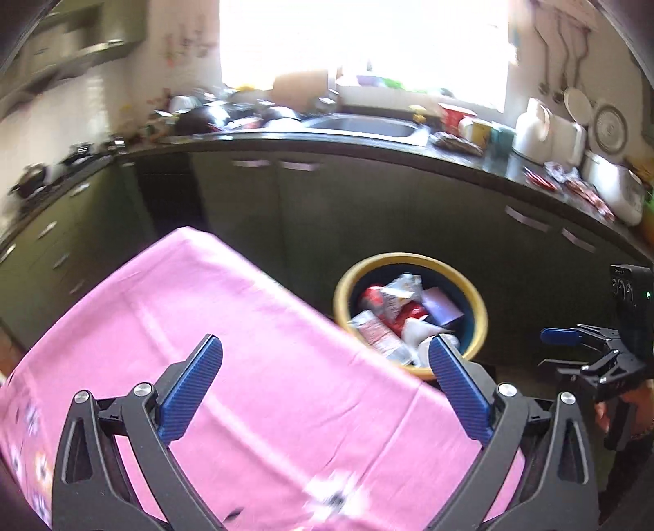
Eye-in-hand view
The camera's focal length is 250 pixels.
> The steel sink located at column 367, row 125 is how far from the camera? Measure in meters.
approx. 0.838 meters
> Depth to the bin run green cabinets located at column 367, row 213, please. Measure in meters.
approx. 0.643 meters
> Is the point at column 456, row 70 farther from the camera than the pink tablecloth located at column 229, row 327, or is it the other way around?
the point at column 456, row 70
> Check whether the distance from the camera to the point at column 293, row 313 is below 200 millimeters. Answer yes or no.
no
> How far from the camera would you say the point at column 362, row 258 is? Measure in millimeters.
approx. 751 millimeters
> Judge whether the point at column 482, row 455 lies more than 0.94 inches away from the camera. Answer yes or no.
yes
